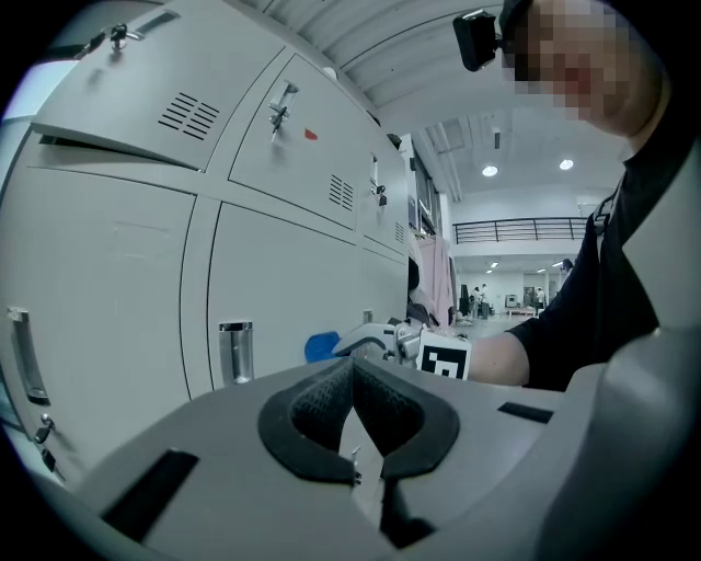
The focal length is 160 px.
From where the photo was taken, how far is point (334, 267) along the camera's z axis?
1.020 ft

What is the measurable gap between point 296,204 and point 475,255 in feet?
18.87

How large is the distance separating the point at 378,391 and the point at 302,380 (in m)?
0.04

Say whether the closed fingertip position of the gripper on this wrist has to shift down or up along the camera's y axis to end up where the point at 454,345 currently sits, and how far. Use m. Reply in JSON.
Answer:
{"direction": "down", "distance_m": 0.023}

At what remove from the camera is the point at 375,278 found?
0.42 metres

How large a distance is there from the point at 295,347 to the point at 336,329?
0.09m

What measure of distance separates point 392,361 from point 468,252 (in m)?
5.66

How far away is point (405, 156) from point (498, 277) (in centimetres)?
511.8

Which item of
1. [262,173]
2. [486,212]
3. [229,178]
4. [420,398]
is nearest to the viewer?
[420,398]

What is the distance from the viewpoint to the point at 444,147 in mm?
3395

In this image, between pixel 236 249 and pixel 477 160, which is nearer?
pixel 236 249

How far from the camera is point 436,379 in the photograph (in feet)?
0.24

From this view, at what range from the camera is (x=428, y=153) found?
347.9 centimetres

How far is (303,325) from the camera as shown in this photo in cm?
25.8

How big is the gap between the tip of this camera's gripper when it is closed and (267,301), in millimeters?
161

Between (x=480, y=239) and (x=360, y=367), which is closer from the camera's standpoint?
(x=360, y=367)

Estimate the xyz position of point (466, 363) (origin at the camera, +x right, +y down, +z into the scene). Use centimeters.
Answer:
(13.0, 9.5, 15.4)

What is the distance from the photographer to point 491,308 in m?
4.44

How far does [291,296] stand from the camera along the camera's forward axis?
0.24 metres

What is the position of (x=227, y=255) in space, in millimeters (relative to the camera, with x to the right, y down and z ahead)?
(-149, -28, 171)

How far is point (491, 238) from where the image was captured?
4.13 m

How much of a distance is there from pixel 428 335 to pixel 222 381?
10.37 inches

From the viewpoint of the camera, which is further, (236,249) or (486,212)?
(486,212)

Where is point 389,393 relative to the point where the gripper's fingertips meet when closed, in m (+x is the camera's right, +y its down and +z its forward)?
(0.011, 0.003, -0.039)

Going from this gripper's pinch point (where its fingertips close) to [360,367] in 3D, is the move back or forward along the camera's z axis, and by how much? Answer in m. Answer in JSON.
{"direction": "back", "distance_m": 0.018}

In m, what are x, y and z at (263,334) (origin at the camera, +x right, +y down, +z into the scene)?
(-0.121, 0.076, 0.206)

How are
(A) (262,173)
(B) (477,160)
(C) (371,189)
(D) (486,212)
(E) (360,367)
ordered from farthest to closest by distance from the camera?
(D) (486,212)
(B) (477,160)
(C) (371,189)
(A) (262,173)
(E) (360,367)
